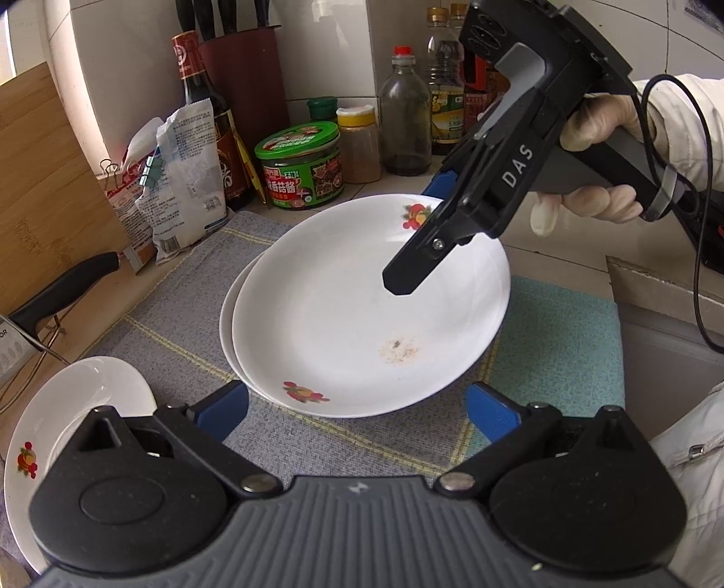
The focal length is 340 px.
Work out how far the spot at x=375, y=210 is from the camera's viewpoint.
26.0 cm.

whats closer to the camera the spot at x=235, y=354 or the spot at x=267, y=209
The spot at x=235, y=354.

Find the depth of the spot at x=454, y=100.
41.9 cm.

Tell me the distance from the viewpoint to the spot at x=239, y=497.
5.6 cm.

